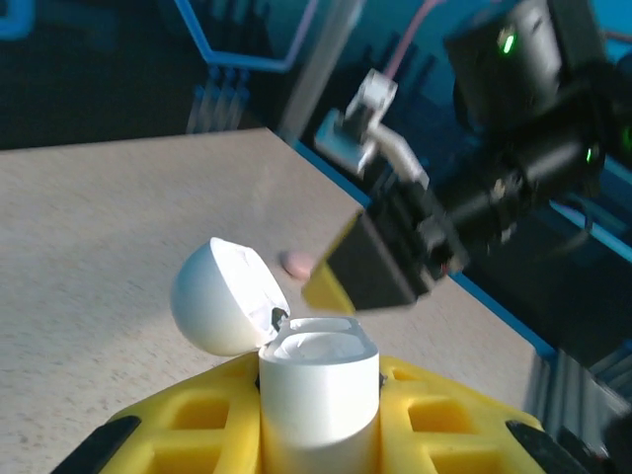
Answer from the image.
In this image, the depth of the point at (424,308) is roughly 62 cm.
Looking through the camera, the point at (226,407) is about 7 cm away.
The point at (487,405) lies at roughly 7 cm from the camera.
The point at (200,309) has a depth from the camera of 7 cm.
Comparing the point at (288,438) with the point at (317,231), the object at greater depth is the point at (317,231).
